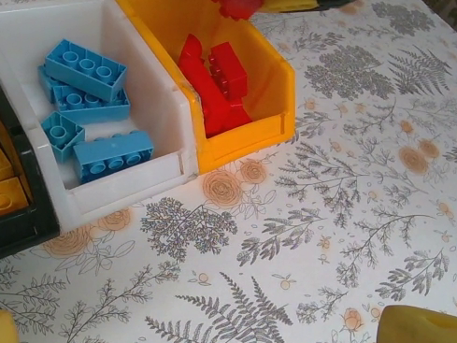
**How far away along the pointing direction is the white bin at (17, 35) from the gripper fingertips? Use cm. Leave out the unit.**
25.8

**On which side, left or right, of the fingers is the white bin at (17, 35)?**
left

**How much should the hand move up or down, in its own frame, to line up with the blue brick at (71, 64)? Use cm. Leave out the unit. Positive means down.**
-3.4

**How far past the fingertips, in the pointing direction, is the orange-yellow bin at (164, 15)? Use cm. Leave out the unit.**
33.3

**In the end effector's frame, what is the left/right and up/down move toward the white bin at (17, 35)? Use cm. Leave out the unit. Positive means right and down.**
(-14.7, -5.7)

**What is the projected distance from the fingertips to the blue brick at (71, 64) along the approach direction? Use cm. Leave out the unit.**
26.0

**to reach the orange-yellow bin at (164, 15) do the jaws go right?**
no

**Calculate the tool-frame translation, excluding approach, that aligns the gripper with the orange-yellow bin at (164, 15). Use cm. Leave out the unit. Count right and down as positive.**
(-2.8, -7.2)

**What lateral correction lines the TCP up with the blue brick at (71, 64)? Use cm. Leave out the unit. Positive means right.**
-10.5

